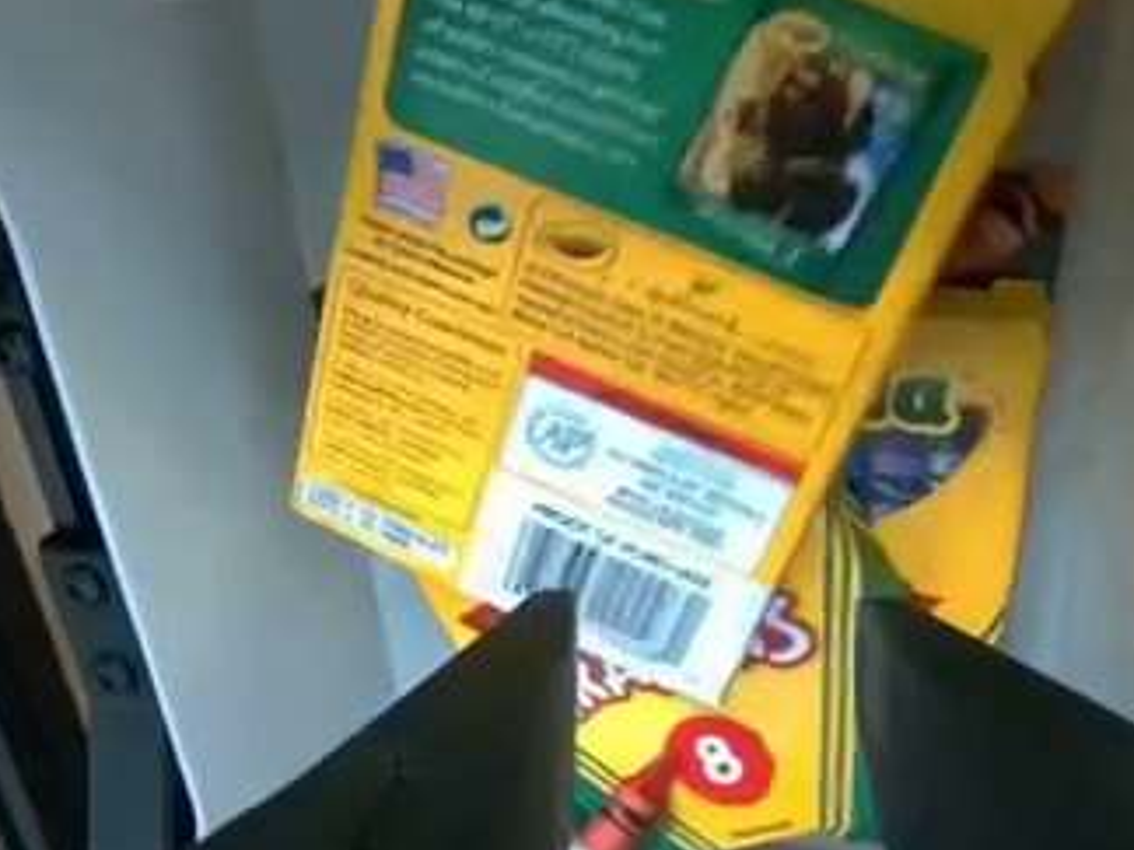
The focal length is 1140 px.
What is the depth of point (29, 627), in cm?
24.6
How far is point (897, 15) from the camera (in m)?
0.13
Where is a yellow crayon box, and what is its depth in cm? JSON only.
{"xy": [722, 12], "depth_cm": 13.5}
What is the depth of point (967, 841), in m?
0.08
